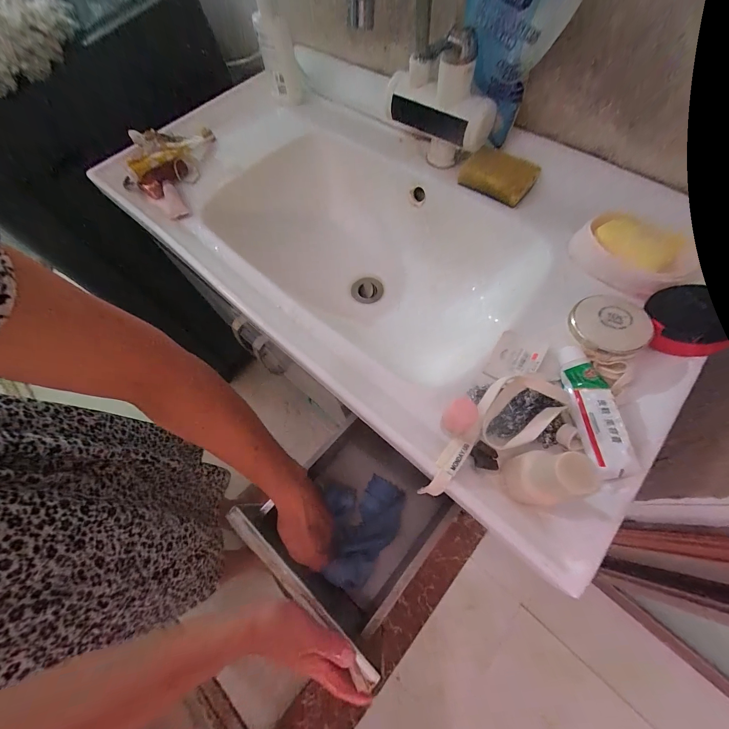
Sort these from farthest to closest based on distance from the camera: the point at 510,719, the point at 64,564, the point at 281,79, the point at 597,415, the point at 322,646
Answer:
the point at 510,719, the point at 281,79, the point at 64,564, the point at 322,646, the point at 597,415

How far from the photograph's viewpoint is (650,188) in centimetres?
35.8

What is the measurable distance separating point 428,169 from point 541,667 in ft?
3.81

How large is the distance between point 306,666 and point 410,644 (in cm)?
67.7

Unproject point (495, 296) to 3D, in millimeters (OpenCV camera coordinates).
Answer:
(193, -101, 451)

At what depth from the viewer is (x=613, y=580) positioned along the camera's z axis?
719 mm

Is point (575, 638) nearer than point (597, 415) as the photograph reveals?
No

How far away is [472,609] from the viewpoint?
85.6 centimetres

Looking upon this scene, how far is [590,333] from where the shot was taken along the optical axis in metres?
0.32

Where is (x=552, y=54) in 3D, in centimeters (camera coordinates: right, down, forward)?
(23.0, -38.0, 37.5)

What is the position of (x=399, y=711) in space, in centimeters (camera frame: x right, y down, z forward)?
(8.8, 86.8, 76.7)

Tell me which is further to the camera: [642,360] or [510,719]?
[510,719]

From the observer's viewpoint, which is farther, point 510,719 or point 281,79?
point 510,719

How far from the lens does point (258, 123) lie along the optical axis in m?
0.62

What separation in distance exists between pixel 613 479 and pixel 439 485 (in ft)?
0.48

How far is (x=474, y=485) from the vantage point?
27.1cm

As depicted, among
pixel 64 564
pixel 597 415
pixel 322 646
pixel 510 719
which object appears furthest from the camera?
pixel 510 719

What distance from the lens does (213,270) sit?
14.71 inches

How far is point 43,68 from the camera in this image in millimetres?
401

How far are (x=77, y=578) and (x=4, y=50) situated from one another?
674 millimetres

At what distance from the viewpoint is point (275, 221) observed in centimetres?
53.6

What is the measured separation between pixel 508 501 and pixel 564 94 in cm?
52.1

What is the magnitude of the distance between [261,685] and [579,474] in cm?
126.2
